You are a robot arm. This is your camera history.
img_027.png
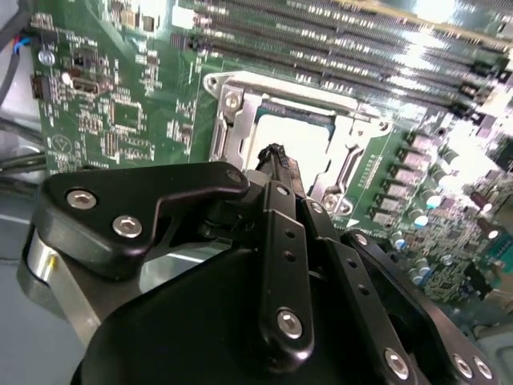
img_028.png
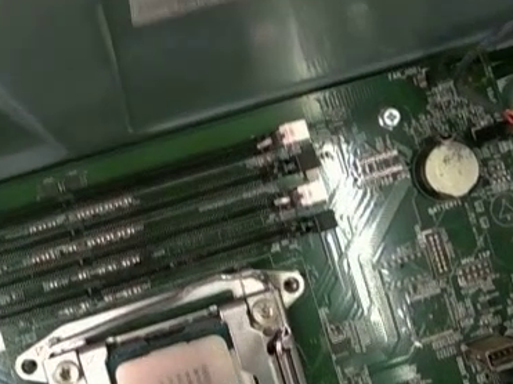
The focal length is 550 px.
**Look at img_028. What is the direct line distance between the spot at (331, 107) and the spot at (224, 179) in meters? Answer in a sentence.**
Measured point to point, the spot at (331, 107) and the spot at (224, 179) are 0.048 m apart.

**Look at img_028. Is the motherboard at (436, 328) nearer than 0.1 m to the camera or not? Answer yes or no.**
no

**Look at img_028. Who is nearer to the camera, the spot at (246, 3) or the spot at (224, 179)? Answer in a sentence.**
Of the spot at (246, 3) and the spot at (224, 179), the shallower in depth is the spot at (246, 3).

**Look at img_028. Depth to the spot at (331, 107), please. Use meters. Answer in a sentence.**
The spot at (331, 107) lies at roughly 0.204 m from the camera.

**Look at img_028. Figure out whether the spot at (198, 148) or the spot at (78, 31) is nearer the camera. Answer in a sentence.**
From the camera's viewpoint, the closer of the spot at (78, 31) and the spot at (198, 148) is the spot at (78, 31).

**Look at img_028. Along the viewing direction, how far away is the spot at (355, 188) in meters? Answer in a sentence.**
Relative to the camera, the spot at (355, 188) sits at a depth of 0.204 m.

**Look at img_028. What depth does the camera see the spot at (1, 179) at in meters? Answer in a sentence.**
Measured from the camera, the spot at (1, 179) is 0.181 m away.

